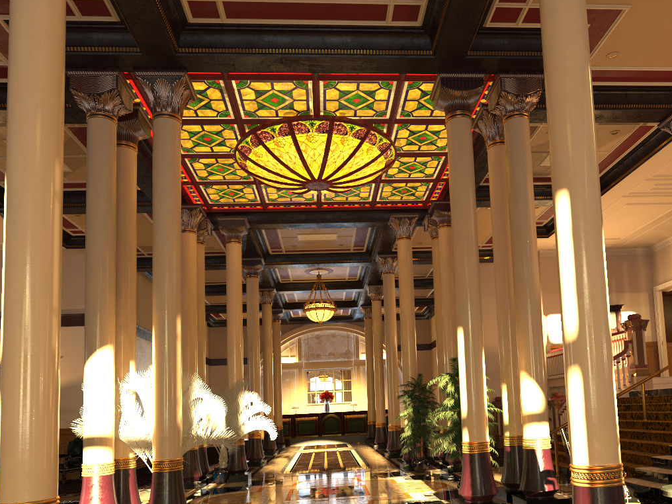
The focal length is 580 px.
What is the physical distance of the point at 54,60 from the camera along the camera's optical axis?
4.54 metres

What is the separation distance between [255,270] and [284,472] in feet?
19.7

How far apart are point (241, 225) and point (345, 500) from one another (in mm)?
7044

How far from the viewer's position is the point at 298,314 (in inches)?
1107

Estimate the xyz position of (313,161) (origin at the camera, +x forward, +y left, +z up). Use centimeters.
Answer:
(1040, 40, 153)

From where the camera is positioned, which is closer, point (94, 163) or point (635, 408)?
point (94, 163)

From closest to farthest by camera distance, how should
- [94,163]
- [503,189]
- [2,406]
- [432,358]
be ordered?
[2,406] → [94,163] → [503,189] → [432,358]

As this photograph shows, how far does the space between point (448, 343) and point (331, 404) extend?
56.8ft

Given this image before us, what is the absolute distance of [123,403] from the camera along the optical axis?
7.60 meters

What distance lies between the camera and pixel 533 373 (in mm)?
7263

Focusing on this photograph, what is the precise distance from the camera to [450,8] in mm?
7056

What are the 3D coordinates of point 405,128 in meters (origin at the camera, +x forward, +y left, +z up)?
(10.35, -1.17, 2.09)

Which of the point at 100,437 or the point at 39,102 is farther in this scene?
the point at 100,437

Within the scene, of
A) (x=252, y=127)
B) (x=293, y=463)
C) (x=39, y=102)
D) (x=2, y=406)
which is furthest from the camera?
(x=293, y=463)

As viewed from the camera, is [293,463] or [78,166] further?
[293,463]

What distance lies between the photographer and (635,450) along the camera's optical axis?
8.88 metres

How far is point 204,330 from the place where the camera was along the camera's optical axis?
13.1m

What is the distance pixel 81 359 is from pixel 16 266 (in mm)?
12603

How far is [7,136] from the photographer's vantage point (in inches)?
171

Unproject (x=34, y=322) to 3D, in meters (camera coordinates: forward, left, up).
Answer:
(3.96, 1.99, -0.48)

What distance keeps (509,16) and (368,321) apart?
710 inches

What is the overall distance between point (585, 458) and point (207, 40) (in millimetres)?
6644

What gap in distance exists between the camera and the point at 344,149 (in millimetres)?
10255
